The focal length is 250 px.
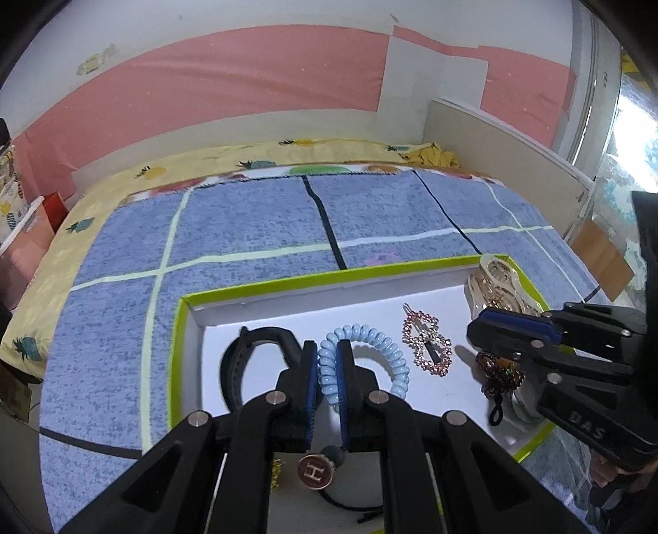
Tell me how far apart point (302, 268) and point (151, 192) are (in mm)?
276

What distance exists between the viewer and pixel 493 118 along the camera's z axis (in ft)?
2.375

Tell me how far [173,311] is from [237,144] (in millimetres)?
1168

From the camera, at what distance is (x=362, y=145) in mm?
1145

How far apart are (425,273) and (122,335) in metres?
0.242

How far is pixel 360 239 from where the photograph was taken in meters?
0.235

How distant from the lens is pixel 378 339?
0.446 ft

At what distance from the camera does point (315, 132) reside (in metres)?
1.094

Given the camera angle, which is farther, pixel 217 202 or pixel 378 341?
pixel 217 202

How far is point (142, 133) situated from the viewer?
819 mm

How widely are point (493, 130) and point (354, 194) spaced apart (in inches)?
37.70

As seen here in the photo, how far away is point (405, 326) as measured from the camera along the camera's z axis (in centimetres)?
17.3

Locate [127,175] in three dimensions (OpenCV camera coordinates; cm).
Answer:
(-99.6, -54.0, 89.4)

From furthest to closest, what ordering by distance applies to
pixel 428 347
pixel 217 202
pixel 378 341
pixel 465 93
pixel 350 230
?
pixel 465 93, pixel 217 202, pixel 350 230, pixel 428 347, pixel 378 341

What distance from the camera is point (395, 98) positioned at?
3.291ft

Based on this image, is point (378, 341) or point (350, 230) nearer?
point (378, 341)

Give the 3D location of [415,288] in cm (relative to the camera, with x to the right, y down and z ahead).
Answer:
(7.1, 0.4, 19.0)

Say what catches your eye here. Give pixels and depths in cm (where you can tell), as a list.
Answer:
- light-blue spiral hair tie (383, 345)
- dark red beaded bracelet (500, 376)
- round brown button hair tie (313, 472)
- pink rhinestone hair clip (426, 343): 16.3 cm
- dark watch strap (233, 361): 13.2 cm
